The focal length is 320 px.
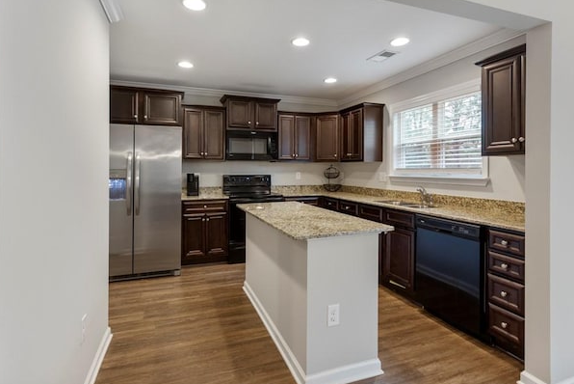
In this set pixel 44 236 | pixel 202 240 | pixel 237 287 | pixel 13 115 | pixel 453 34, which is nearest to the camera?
pixel 13 115

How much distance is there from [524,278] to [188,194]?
3852 mm

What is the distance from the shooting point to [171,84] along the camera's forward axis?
4.40m

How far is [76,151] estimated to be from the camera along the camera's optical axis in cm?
165

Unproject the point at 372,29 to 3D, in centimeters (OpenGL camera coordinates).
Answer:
(73, 139, -274)

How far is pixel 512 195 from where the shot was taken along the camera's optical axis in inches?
111

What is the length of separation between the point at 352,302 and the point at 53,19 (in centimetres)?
207

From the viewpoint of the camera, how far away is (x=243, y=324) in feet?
8.65

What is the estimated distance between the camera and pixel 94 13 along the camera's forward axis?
76.8 inches

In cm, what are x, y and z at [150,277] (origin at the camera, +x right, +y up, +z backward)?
(-164, -102, -383)

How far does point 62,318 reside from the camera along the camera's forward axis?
57.2 inches

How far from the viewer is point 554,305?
1.84 meters

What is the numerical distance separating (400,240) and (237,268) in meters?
2.09

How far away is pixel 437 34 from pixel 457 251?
6.19ft

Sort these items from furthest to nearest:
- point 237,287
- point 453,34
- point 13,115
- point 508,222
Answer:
point 237,287
point 453,34
point 508,222
point 13,115

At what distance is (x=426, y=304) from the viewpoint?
2.89 metres

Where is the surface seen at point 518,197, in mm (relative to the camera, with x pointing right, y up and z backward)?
(1976, -44, -2771)

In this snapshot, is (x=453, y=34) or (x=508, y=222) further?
(x=453, y=34)

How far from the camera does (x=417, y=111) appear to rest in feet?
12.8

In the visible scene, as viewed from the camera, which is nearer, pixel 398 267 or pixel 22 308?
pixel 22 308

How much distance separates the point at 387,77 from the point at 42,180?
13.1ft

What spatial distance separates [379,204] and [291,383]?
2.13m

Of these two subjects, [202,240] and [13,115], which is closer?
[13,115]
